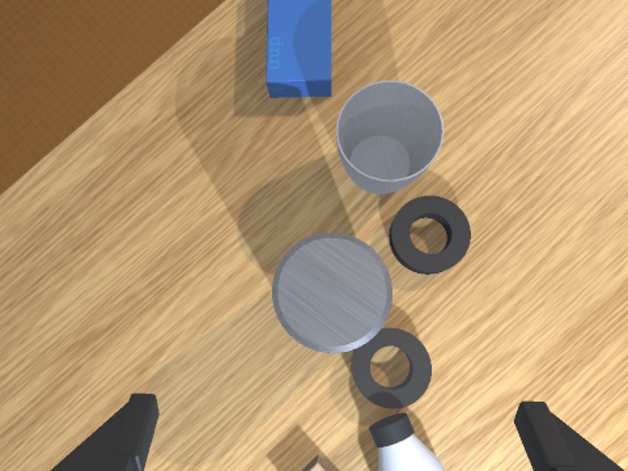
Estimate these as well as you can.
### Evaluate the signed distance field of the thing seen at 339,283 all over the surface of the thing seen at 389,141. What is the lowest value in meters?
0.05

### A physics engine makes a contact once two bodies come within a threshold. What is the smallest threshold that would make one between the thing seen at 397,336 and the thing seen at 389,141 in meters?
0.10

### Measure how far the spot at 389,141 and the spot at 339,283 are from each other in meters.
0.17

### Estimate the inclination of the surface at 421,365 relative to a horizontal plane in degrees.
0

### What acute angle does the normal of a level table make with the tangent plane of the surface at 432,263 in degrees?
90

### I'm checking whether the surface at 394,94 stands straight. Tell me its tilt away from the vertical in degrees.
4

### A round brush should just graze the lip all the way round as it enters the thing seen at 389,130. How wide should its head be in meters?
0.07

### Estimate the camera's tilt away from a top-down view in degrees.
10

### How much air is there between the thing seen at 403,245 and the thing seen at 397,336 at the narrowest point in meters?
0.05

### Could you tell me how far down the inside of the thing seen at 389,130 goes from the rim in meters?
0.08

